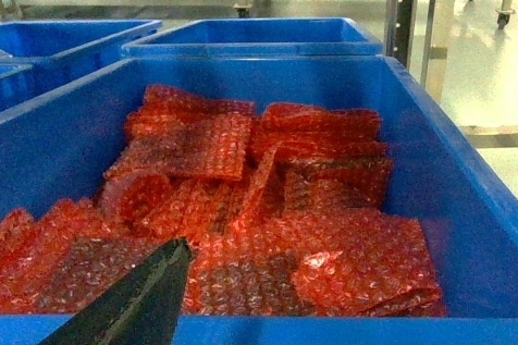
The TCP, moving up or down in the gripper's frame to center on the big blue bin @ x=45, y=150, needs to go 11.5 centimeters down.
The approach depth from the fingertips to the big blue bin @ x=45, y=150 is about 24.0 centimeters.
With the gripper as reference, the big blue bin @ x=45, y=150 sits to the left.
